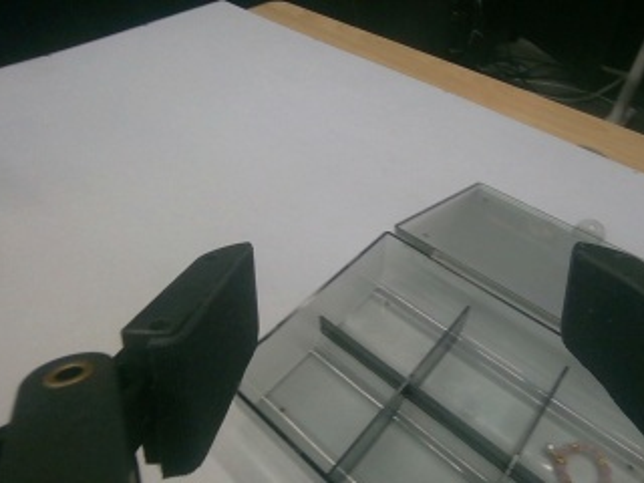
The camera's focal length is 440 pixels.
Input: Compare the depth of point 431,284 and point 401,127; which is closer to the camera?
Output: point 431,284
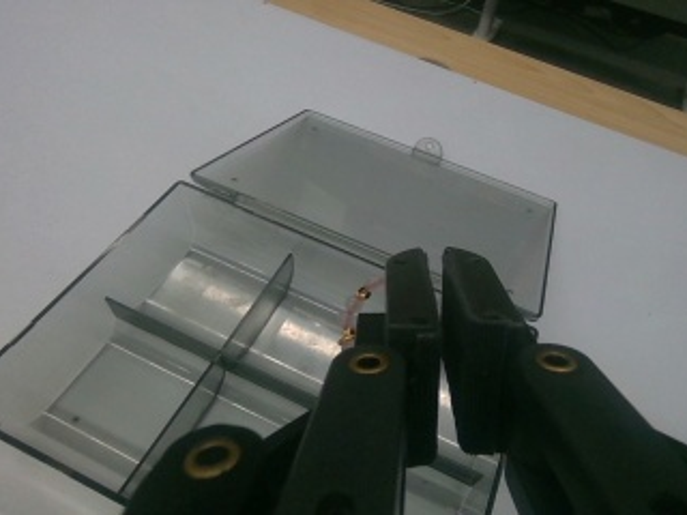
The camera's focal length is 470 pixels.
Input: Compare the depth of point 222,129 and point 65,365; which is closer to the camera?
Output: point 65,365
